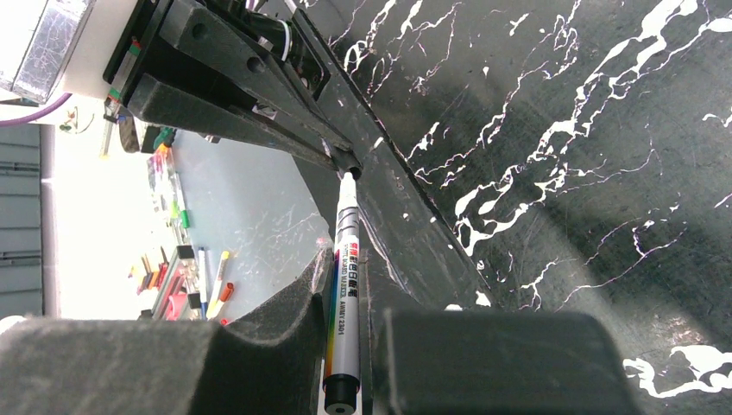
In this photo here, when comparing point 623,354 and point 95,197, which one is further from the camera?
point 95,197

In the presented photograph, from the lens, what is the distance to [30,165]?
7.074ft

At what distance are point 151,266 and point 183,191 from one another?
1.420 meters

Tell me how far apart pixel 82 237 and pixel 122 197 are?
315 mm

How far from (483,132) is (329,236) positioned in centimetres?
20.4

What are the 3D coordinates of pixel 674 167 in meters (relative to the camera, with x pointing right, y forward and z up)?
(0.160, 0.191, 0.023)

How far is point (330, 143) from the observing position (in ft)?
0.795

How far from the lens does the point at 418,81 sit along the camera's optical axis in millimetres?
318

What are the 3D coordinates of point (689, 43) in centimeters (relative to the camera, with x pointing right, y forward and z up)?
(16.4, 18.8, 8.5)

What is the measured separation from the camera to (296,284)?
0.333 feet

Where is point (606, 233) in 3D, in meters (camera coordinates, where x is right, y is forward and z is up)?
(0.138, 0.214, -0.013)

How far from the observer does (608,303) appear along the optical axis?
0.213m

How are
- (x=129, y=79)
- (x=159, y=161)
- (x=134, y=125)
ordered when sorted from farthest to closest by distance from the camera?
(x=134, y=125) → (x=159, y=161) → (x=129, y=79)

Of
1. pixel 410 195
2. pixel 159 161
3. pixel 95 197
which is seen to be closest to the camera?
pixel 410 195

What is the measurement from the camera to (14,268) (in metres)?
1.807

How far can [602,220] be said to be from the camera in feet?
0.707

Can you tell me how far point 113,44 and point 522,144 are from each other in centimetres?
23.9

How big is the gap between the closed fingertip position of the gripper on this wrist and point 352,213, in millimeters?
27

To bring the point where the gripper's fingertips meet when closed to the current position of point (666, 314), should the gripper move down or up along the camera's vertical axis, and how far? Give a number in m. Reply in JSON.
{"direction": "down", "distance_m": 0.036}

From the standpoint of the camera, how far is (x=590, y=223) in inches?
8.68

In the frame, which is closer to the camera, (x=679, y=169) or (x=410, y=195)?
(x=679, y=169)

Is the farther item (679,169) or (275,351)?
(679,169)

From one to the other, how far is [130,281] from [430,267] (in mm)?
2273

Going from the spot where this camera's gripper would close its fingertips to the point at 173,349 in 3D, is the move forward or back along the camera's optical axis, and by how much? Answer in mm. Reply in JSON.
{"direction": "back", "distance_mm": 118}

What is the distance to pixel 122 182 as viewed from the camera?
2.311 m

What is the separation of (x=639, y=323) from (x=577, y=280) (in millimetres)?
37

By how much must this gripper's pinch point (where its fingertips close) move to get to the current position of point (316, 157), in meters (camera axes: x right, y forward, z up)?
(-0.024, 0.091, 0.052)
